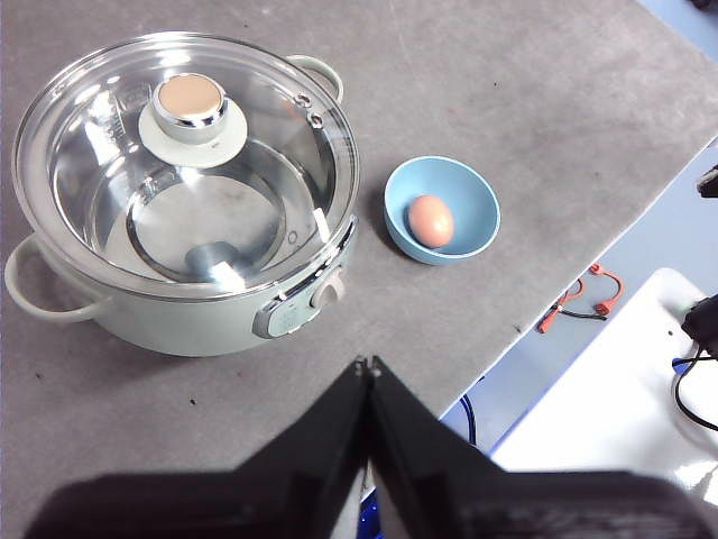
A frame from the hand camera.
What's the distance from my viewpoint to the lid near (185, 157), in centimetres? 33.5 cm
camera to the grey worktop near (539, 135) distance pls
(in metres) 0.641 m
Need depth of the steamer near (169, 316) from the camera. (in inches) 13.5 in
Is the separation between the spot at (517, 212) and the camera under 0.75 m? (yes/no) Yes
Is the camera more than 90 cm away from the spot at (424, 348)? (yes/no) No
